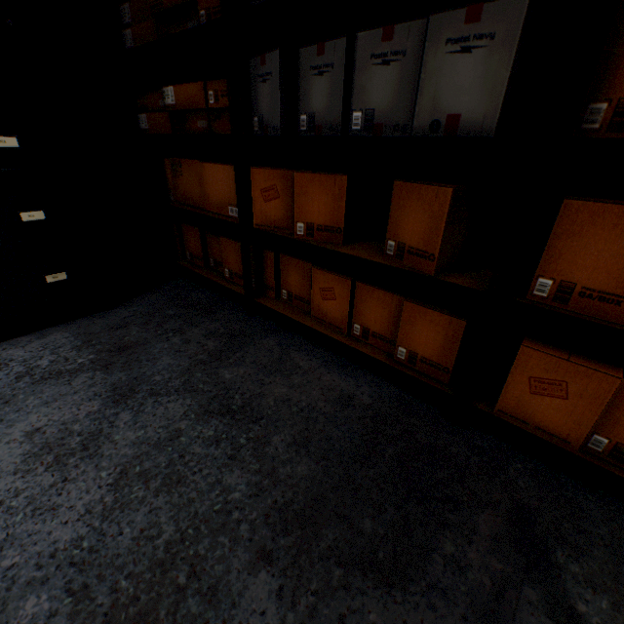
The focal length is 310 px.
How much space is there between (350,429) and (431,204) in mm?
833

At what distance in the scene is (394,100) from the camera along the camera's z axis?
0.98m

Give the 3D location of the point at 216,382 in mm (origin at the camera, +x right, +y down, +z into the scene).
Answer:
(-414, 308, 1358)

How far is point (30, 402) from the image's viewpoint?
4.04 feet

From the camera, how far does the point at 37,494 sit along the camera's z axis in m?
0.91

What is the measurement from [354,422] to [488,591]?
0.57 meters

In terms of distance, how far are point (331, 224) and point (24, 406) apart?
142 cm

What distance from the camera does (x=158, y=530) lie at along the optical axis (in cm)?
84

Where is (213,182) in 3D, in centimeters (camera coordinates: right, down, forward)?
(-57, -74, 179)

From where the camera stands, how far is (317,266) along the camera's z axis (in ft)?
4.95

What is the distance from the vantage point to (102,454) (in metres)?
1.03

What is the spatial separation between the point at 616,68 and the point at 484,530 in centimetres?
116

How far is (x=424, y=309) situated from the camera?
46.0 inches

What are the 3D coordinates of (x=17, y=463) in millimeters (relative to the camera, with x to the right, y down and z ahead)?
(-944, 485, 999)

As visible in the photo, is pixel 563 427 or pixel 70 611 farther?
pixel 563 427

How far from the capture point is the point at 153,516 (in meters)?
0.87

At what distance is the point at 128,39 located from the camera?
1846 millimetres

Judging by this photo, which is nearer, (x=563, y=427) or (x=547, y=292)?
(x=547, y=292)

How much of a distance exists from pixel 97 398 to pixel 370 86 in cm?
153

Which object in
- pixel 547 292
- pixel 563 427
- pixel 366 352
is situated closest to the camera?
pixel 547 292

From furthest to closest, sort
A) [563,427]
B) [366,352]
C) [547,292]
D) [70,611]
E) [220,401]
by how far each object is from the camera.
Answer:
[366,352]
[220,401]
[563,427]
[547,292]
[70,611]

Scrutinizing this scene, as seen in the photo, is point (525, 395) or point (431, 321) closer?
point (525, 395)

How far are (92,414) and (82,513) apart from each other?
0.40m
